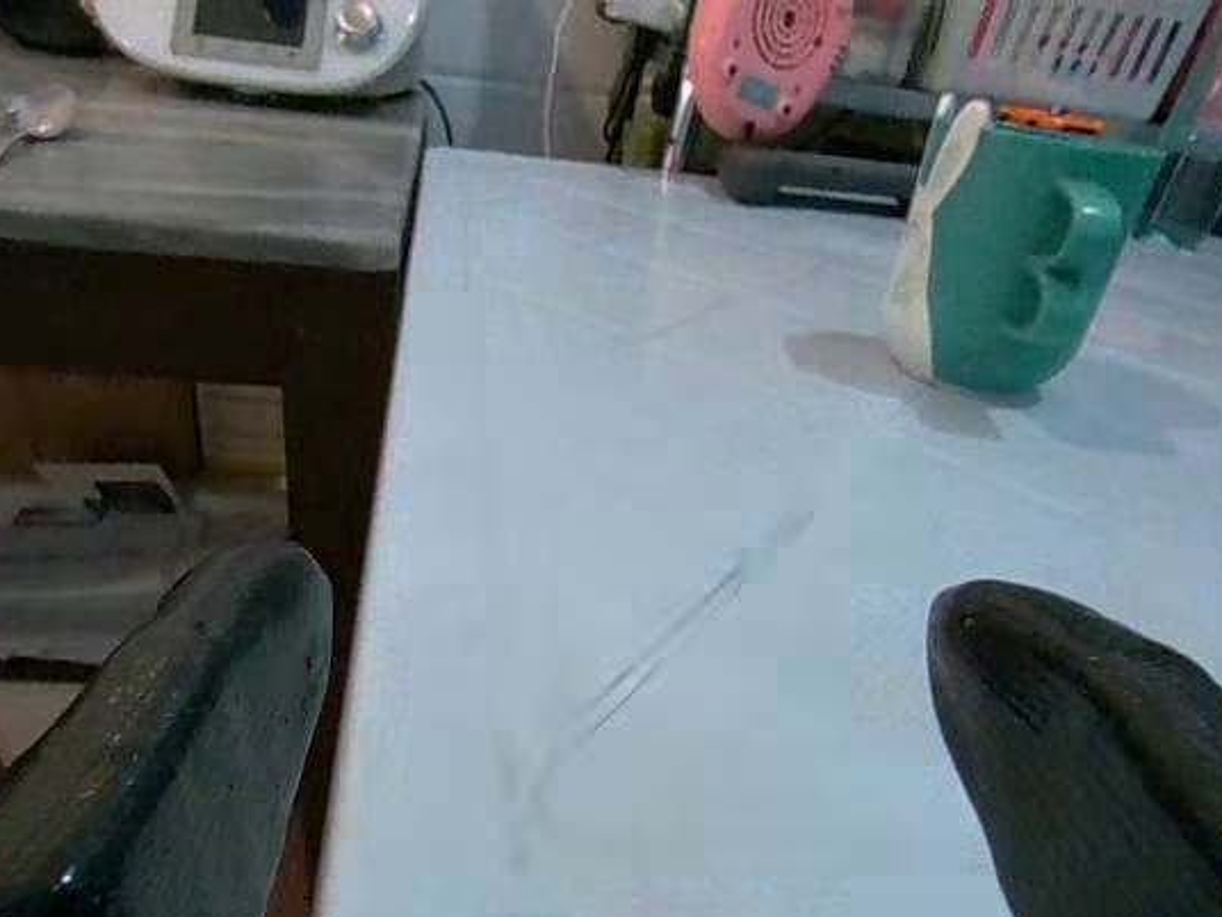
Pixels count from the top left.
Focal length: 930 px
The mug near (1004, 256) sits 13.1 inches from the camera.
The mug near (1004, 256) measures 3.1 inches across.
